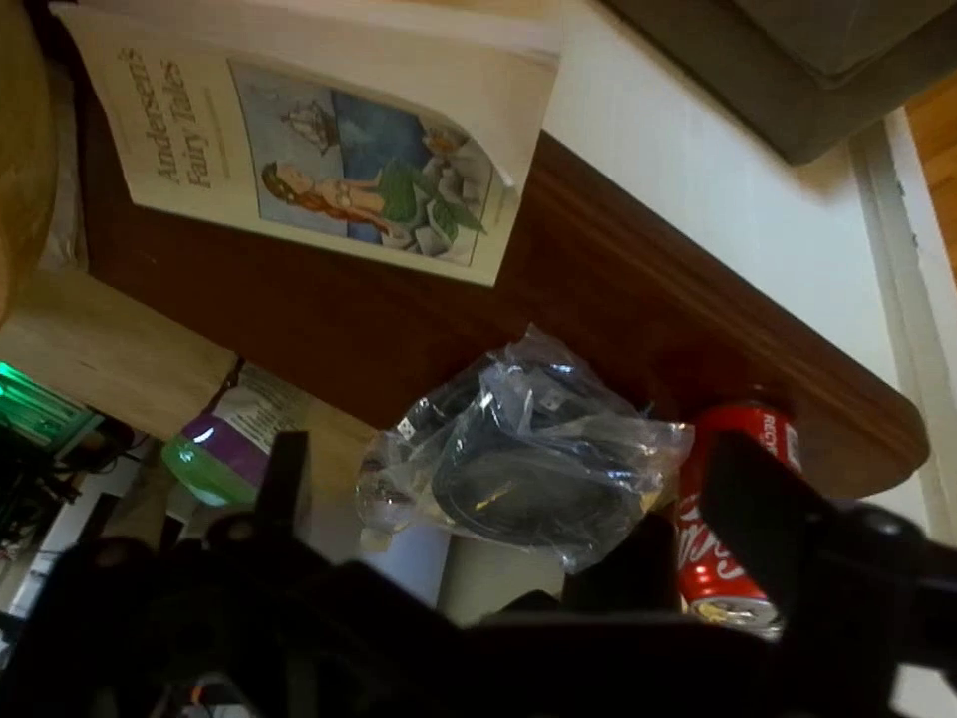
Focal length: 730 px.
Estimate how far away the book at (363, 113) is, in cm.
31.5
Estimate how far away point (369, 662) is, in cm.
8.1
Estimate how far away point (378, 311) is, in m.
0.45
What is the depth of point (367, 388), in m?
0.53
